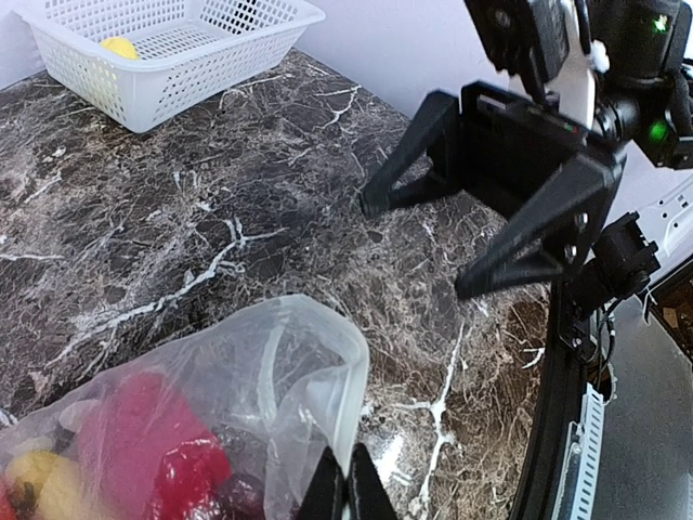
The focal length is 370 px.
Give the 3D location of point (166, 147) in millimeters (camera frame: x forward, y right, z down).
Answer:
(333, -171, -114)

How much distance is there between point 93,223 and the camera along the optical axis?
257mm

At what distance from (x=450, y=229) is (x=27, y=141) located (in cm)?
48.2

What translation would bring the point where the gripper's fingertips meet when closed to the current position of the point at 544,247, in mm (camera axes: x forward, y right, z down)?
(68, 97, -61)

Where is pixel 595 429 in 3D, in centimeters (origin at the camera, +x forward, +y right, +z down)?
(33.6, 30.6, 19.9)

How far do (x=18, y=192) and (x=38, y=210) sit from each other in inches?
1.36

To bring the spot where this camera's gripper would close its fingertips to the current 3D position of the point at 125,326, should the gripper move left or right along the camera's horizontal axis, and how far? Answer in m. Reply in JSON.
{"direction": "left", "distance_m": 0.150}

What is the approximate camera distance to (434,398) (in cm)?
29.0

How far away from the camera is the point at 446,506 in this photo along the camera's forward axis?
23.6 cm

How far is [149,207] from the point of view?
288 millimetres

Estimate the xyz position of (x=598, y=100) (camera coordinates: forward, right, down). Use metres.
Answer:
(0.167, 0.154, -0.095)

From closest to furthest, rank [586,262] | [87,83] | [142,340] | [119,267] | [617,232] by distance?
1. [142,340]
2. [119,267]
3. [87,83]
4. [617,232]
5. [586,262]

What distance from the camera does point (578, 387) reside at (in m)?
0.37

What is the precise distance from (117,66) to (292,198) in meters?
0.20

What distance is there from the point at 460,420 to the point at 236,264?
0.23 meters

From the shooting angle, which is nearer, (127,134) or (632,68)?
(632,68)

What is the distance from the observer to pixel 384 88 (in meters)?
0.61

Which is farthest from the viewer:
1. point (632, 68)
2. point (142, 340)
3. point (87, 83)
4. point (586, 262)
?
point (586, 262)

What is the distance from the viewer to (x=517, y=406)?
12.44 inches

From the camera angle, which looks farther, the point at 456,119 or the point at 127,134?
the point at 127,134

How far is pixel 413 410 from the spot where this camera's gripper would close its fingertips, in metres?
0.20

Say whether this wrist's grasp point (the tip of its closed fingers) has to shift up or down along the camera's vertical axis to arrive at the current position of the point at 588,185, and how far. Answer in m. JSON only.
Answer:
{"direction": "up", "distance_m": 0.084}

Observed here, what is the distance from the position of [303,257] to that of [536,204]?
8.66 inches

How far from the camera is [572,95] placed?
0.14 m

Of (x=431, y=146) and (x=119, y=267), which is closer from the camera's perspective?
(x=431, y=146)

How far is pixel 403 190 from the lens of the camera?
7.79 inches

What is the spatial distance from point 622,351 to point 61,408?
2.208 ft
